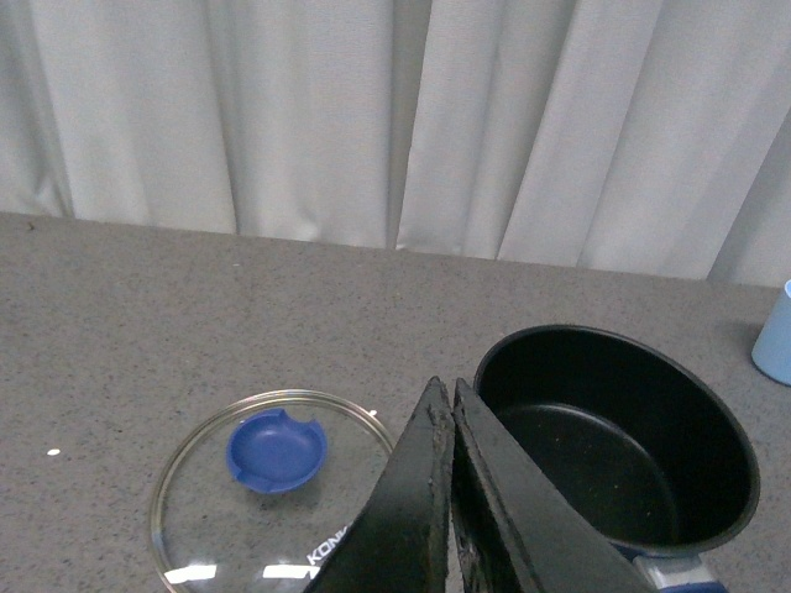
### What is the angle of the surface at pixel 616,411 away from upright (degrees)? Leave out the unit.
8

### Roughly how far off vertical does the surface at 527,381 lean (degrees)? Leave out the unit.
3

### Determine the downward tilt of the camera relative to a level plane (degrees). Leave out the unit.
36

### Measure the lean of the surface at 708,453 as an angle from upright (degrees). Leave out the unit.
10

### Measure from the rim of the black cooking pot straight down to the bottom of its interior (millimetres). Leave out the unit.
82

